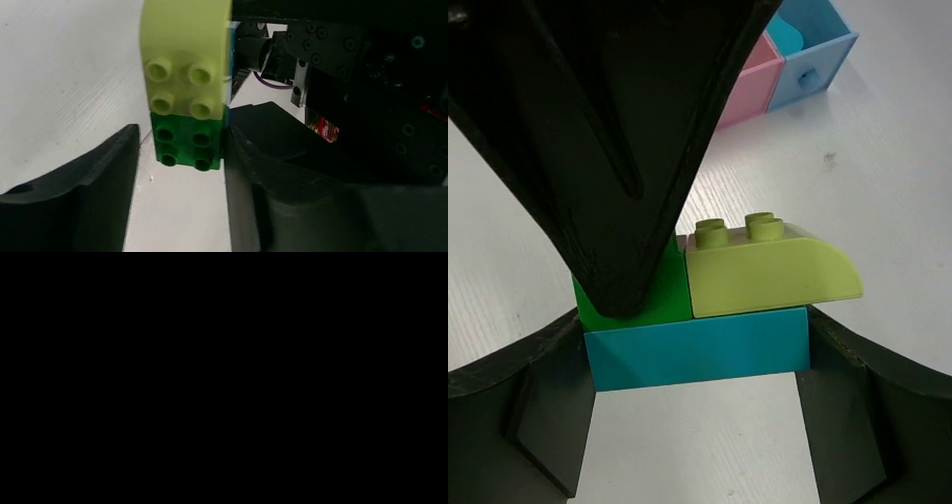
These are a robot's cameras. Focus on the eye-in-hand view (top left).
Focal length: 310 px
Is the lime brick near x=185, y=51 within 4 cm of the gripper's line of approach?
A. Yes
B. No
B.
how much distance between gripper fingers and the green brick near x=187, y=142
1.4 cm.
